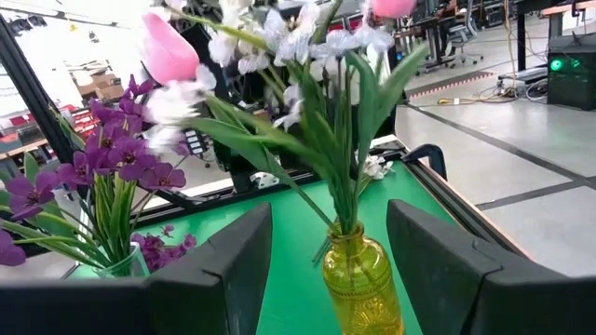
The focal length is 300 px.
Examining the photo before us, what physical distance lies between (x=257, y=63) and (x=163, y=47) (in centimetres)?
5.9

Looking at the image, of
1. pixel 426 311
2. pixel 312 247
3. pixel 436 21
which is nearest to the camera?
pixel 426 311

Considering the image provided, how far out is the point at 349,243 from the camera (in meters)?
0.258

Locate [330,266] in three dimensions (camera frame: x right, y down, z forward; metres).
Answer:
(0.030, 0.090, 0.268)

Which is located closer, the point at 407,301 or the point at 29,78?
the point at 407,301

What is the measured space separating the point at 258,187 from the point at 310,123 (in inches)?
21.22

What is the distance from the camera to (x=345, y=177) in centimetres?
22.9

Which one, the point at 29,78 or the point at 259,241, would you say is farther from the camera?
the point at 29,78

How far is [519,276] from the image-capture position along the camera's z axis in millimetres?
56

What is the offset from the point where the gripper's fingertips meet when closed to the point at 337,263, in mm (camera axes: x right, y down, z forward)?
(25, 68, 155)

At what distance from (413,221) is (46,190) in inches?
9.86

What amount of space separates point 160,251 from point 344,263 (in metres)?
0.408

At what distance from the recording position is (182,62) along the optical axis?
19.1 cm

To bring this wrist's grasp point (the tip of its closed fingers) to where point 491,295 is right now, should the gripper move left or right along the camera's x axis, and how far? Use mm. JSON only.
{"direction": "right", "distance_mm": 26}

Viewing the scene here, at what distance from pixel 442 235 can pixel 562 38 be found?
4144mm

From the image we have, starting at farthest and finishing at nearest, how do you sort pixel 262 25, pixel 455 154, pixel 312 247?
pixel 455 154, pixel 312 247, pixel 262 25

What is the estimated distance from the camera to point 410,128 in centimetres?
357.3

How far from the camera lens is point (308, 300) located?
381mm

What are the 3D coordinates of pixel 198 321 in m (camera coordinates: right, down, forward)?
(-0.016, 0.025, 0.048)

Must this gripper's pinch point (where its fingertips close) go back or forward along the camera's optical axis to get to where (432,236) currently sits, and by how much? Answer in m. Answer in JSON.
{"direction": "back", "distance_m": 0.034}

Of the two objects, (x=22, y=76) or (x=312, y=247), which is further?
(x=22, y=76)

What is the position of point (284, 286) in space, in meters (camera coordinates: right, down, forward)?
(-0.017, 0.167, 0.417)

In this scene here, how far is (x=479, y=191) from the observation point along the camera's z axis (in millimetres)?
2081

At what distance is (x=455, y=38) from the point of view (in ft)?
17.137

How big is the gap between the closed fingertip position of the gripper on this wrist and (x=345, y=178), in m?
0.124

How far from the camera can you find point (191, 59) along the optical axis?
0.195 metres

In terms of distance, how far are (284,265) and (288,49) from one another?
0.350 meters
